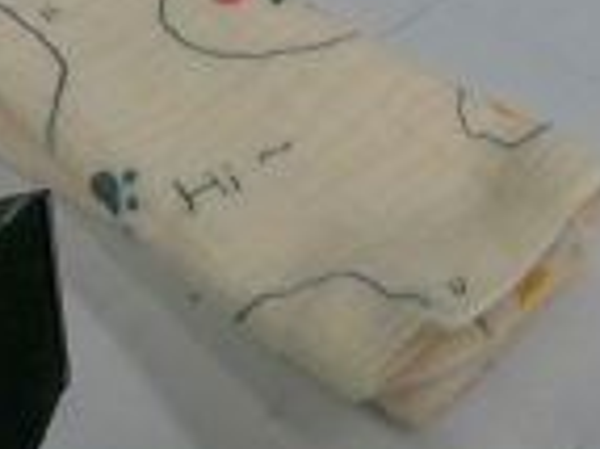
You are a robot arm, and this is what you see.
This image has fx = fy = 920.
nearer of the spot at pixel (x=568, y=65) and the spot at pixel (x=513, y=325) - the spot at pixel (x=513, y=325)
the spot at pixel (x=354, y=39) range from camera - 8.1 inches
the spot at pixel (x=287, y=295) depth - 6.3 inches
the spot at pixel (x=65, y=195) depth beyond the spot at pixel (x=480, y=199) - 1.5 inches
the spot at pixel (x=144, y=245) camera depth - 7.2 inches
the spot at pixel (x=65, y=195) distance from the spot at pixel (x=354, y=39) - 3.0 inches
